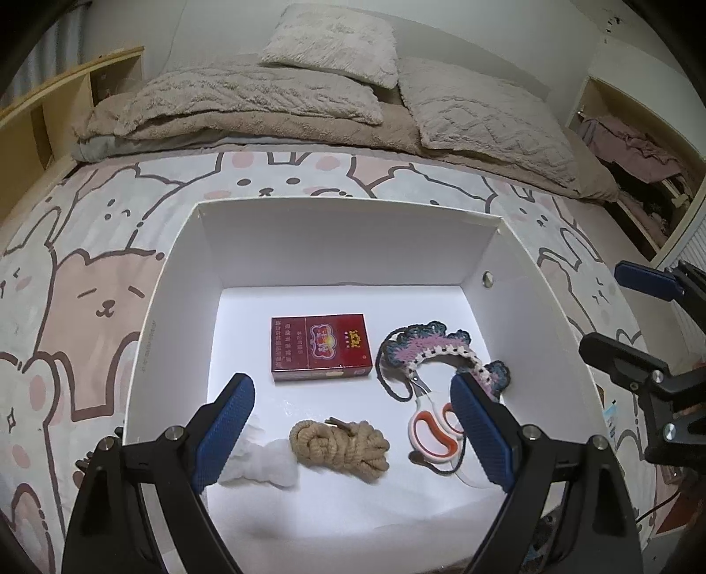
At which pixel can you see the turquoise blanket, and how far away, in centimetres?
Turquoise blanket not visible
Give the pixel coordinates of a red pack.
column 321, row 348
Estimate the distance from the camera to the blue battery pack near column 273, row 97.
Not found
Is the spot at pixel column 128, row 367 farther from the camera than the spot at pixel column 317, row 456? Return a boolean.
True
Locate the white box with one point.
column 176, row 282
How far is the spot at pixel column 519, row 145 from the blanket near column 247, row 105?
74.9 cm
